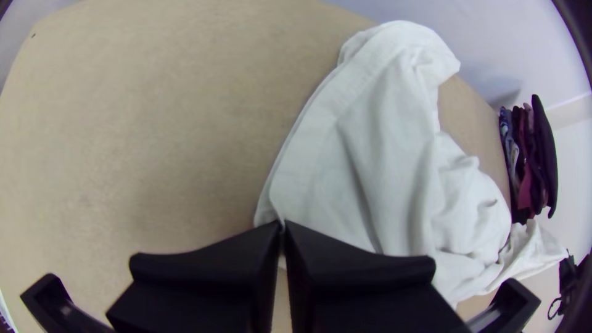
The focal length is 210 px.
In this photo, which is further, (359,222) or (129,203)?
(359,222)

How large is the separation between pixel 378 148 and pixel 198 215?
0.116m

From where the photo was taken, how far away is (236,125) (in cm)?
12.1

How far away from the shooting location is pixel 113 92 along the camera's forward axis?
0.098 meters

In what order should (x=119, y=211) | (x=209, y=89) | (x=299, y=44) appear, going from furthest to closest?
(x=299, y=44)
(x=209, y=89)
(x=119, y=211)

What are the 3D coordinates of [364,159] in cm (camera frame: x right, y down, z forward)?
(5.3, -0.7, 12.8)

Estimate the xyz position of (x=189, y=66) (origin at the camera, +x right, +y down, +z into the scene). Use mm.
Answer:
(-59, -67, 116)

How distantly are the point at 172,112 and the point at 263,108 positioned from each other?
0.056 meters

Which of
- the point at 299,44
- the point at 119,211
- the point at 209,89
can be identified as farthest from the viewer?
the point at 299,44

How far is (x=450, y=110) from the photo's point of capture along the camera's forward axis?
21.0cm

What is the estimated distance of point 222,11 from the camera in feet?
0.426

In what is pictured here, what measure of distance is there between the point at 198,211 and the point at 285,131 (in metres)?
0.070

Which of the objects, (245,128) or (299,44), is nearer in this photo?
(245,128)

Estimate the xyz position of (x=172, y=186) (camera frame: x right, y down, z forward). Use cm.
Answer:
(-5.9, 0.9, 10.5)

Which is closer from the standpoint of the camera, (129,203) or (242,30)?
(129,203)

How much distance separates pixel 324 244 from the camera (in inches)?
2.47

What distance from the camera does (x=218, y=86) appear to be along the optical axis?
121mm

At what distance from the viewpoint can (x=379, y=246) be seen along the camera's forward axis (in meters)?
0.127

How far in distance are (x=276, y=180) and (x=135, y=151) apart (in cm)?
8.4

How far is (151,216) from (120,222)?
0.021 metres

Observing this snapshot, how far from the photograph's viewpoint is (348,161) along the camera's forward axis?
0.423 feet

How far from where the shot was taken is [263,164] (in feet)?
0.402

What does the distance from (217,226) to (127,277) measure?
0.066 metres
